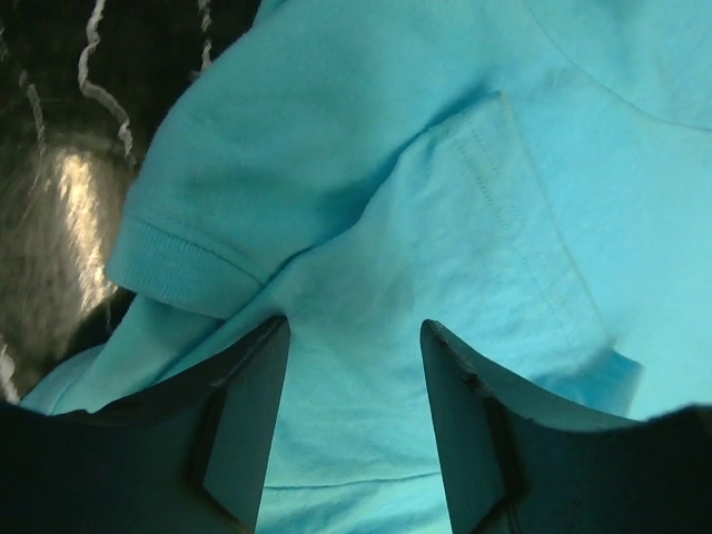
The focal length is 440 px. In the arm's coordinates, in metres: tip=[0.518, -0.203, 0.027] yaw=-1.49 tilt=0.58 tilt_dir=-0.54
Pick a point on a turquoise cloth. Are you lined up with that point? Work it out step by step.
Turquoise cloth: pixel (487, 167)
Spot straight below the gripper: (350, 324)
Gap right in the image ~ 0.050 m
Gap up in the image ~ 0.051 m
Image right, in the arm's axes = (cos(yaw), sin(yaw)) = (cos(-1.49), sin(-1.49)) = (0.081, -0.997)
Image up, in the arm's axes = (-sin(yaw), cos(yaw)) = (0.997, 0.081)
Move = gap right * image right + gap up * image up = 0.050 * (0.081, -0.997) + 0.051 * (0.997, 0.081) = (0.055, -0.046) m
Target = tip + move = (0.518, -0.203) + (0.055, -0.046) = (0.573, -0.249) m
Distance to move = sqrt(0.055**2 + (-0.046)**2) = 0.072 m
Lined up (within 0.02 m)? 0.072 >= 0.02, so no
